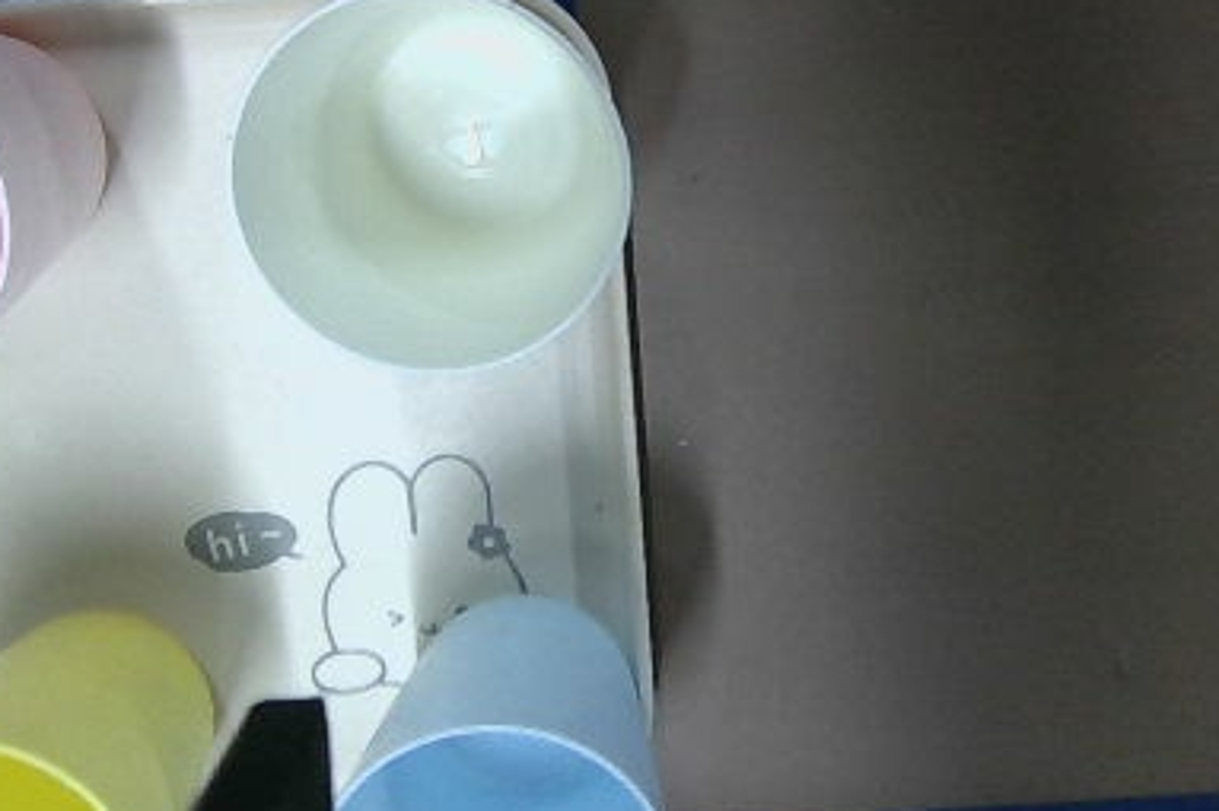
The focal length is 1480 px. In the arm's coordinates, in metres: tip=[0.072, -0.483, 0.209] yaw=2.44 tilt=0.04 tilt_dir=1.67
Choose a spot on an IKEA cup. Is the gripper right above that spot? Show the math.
IKEA cup: pixel (428, 144)
Where the gripper would land: (711, 304)
Gap right in the image ≈ -0.069 m
Gap up in the image ≈ 0.044 m
Image right, in the arm's axes = (cos(yaw), sin(yaw)) = (cos(2.44), sin(2.44)) = (-0.764, 0.645)
Image up, in the arm's axes = (-sin(yaw), cos(yaw)) = (-0.645, -0.764)
Move = gap right * image right + gap up * image up = -0.069 * (-0.764, 0.645) + 0.044 * (-0.645, -0.764) = (0.024, -0.078) m
New position = tip + move = (0.072, -0.483) + (0.024, -0.078) = (0.096, -0.561) m
Length of the move = sqrt(0.024^2 + (-0.078)^2) = 0.082 m
Lined up (within 0.02 m)? 0.082 >= 0.02, so no
